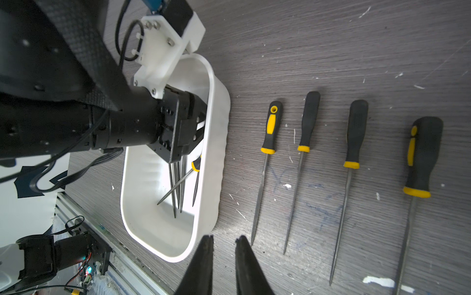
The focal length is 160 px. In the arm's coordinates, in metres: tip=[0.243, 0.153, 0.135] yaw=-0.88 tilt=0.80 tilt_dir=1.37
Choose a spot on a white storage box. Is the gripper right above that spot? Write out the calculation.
White storage box: at (167, 235)
Where the gripper would land: (284, 206)
Offset right in the image ≈ -0.166 m
Offset up in the image ≈ -0.052 m
Image right, in the arm's axes = (cos(yaw), sin(yaw)) = (cos(-0.88), sin(-0.88)) = (0.637, -0.771)
Image up, in the arm's axes = (-sin(yaw), cos(yaw)) = (0.771, 0.637)
Move = offset right · image right + offset up · image up = -0.166 · (0.637, -0.771) + (-0.052) · (0.771, 0.637) = (-0.146, 0.095) m
Goal = tip + move = (0.243, 0.153) + (-0.146, 0.095) = (0.097, 0.248) m
Distance to move = √((-0.146)² + 0.095²) = 0.174 m
Lined up (within 0.02 m)? 0.174 ≥ 0.02, so no
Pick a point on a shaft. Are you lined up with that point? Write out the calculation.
Shaft: at (349, 175)
Where the gripper would land: (284, 206)
Offset right in the image ≈ 0.066 m
Offset up in the image ≈ 0.034 m
Image right, in the arm's axes = (cos(yaw), sin(yaw)) = (cos(-0.88), sin(-0.88)) = (0.637, -0.771)
Image up, in the arm's axes = (-sin(yaw), cos(yaw)) = (0.771, 0.637)
Move = offset right · image right + offset up · image up = 0.066 · (0.637, -0.771) + 0.034 · (0.771, 0.637) = (0.068, -0.029) m
Goal = tip + move = (0.243, 0.153) + (0.068, -0.029) = (0.311, 0.124) m
Distance to move = √(0.068² + (-0.029)²) = 0.074 m
Lined up (within 0.02 m)? 0.074 ≥ 0.02, so no
